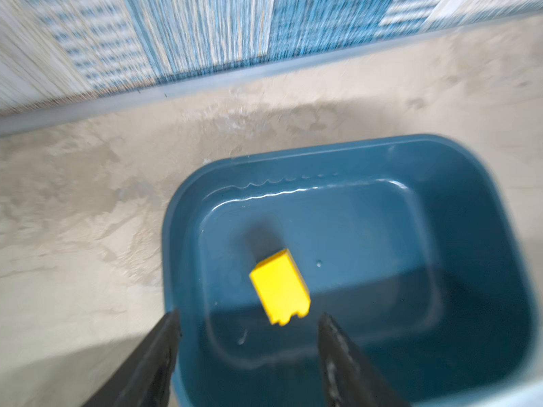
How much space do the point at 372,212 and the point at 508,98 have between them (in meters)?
0.218

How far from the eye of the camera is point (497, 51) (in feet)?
0.979

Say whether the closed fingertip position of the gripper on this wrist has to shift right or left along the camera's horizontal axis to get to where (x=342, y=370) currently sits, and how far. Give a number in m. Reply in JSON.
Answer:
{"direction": "right", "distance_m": 0.033}

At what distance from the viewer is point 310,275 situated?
21.4cm

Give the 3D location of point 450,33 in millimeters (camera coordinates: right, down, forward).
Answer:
(217, -194, 294)

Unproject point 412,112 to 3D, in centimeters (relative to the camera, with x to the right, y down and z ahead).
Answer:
(15.3, -9.4, 26.5)

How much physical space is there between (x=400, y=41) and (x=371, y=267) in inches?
10.02

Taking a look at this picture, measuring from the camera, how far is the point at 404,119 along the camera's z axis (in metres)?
0.262

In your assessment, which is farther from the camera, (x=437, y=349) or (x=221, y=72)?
(x=221, y=72)

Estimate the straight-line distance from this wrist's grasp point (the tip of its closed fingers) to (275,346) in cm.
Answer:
12.3

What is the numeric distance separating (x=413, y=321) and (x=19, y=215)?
14.51 inches

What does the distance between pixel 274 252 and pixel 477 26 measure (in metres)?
0.364

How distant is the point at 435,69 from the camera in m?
0.280

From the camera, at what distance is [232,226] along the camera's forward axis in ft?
0.683

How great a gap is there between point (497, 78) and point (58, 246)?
49.8cm

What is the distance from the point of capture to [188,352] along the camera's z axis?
145 millimetres

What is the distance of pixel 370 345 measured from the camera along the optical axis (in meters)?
0.206

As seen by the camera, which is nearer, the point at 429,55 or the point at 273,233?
the point at 273,233

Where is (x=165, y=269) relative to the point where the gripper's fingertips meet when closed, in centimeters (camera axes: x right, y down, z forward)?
(-5.7, -1.0, 4.3)

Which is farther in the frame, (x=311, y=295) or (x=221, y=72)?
(x=221, y=72)

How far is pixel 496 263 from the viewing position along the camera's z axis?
7.43 inches

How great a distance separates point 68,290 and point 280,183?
0.208 m

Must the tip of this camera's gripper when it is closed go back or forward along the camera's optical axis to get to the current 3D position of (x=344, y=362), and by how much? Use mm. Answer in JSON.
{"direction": "back", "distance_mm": 19}

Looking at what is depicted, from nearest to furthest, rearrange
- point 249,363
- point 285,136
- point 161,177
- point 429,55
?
point 249,363
point 161,177
point 285,136
point 429,55

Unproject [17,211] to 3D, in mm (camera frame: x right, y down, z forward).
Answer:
(-236, 8, 188)

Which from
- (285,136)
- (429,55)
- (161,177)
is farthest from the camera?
(429,55)

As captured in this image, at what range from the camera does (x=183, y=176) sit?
0.215 metres
